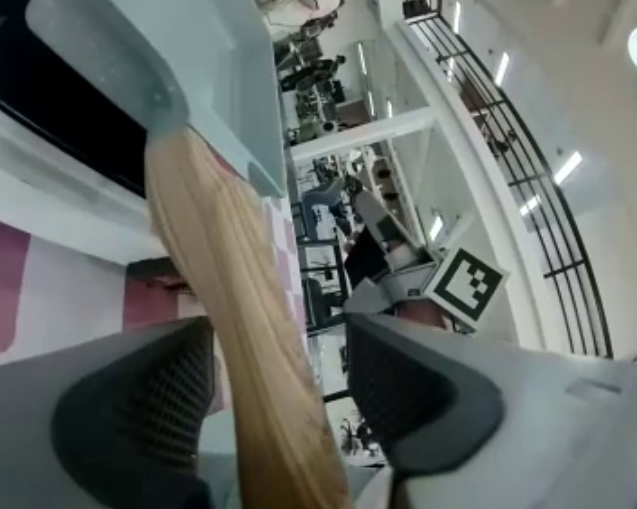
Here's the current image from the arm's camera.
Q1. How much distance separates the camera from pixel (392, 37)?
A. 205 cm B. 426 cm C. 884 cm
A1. B

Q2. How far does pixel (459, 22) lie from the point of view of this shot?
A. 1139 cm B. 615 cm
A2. B

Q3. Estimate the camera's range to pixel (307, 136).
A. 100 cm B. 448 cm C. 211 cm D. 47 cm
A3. B

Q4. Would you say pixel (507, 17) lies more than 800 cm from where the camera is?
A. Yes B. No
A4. B

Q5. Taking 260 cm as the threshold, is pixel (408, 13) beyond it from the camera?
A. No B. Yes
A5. B

